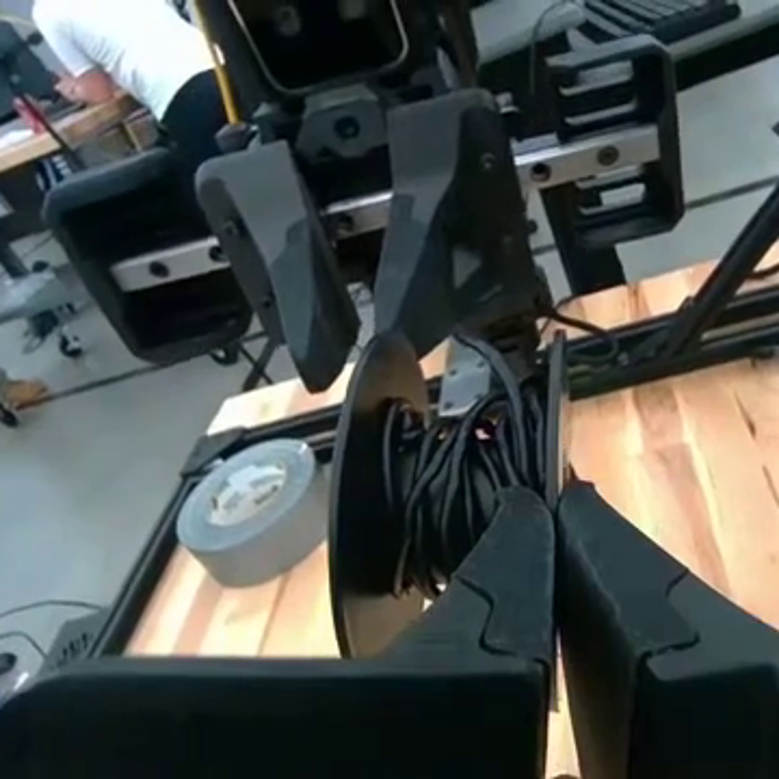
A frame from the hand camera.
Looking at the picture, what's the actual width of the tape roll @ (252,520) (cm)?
12.4 centimeters
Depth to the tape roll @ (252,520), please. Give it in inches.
23.2 inches
